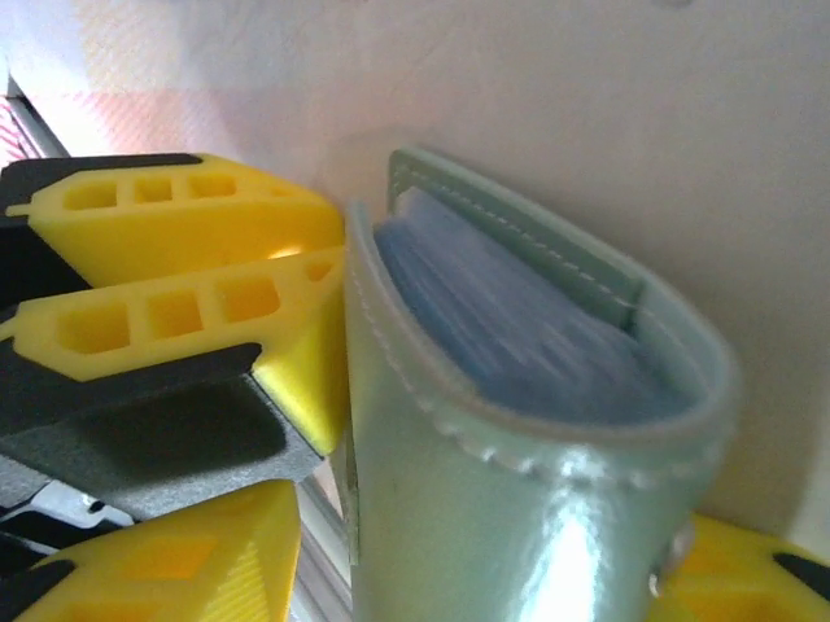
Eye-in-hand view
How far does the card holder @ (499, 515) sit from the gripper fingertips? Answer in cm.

4

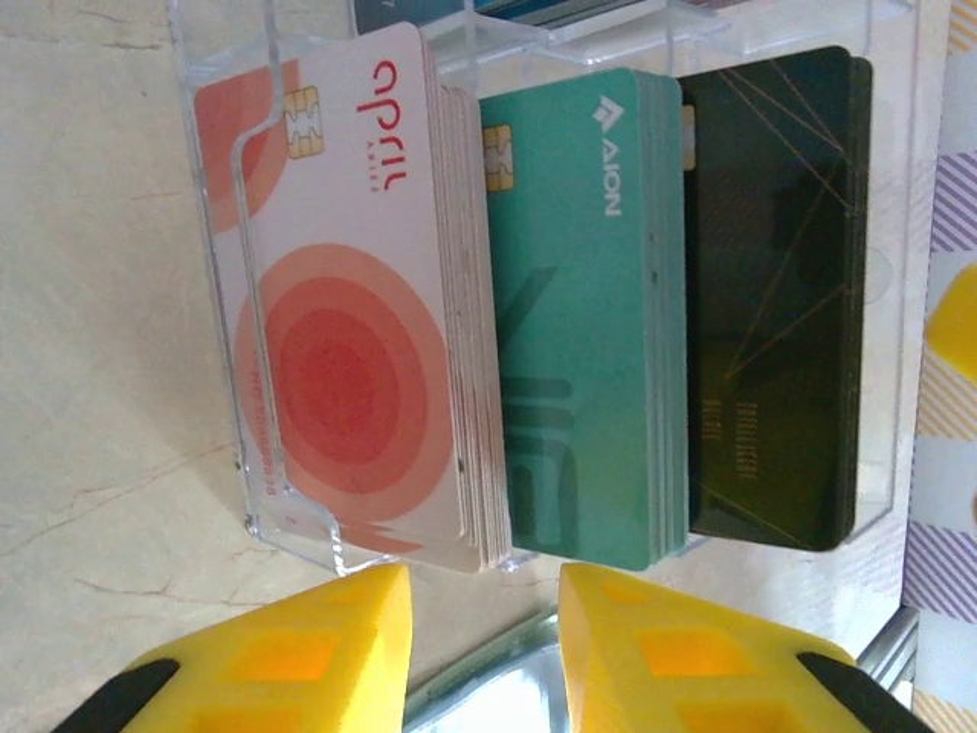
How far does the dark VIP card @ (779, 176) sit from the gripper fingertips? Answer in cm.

8

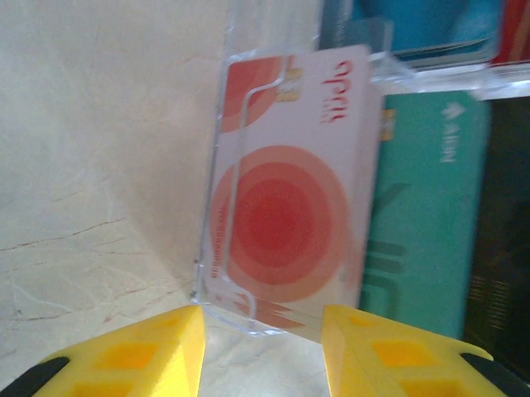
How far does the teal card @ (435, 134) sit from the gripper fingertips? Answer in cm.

8

